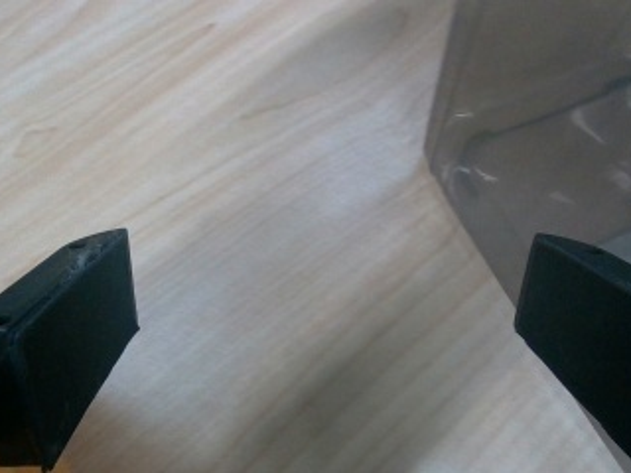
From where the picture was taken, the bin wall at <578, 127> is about 18.3 cm away.
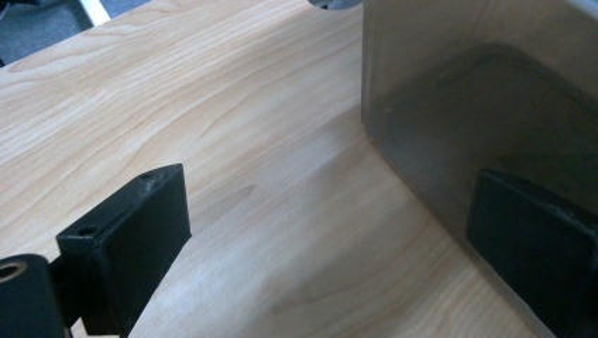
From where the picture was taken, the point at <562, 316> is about 6.4 cm away.
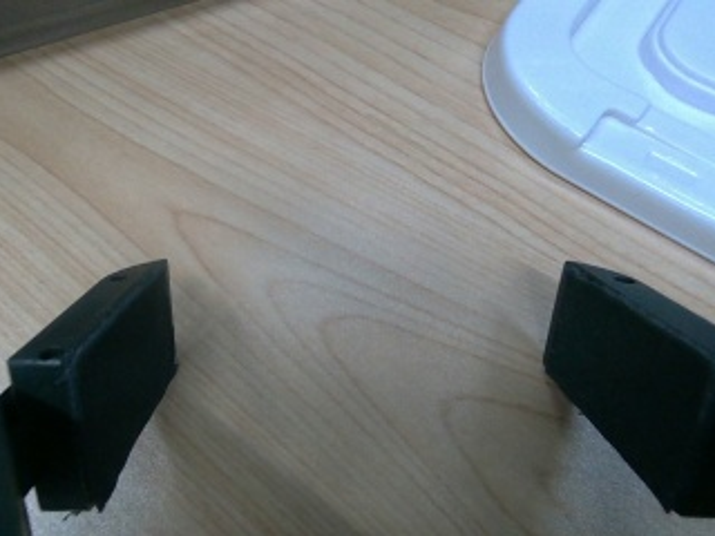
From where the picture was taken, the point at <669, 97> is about 13.7 cm away.
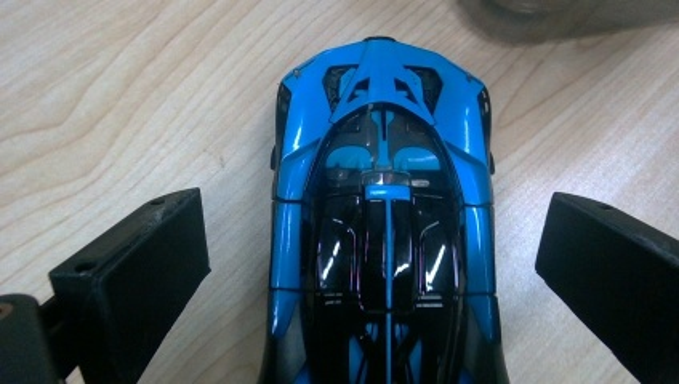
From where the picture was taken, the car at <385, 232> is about 8.9 cm away.
